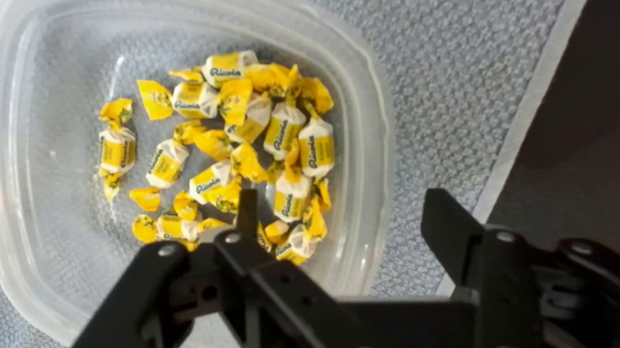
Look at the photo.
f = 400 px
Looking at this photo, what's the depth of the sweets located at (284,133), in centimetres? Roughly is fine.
Depth: 18 cm.
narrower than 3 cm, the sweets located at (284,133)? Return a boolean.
true
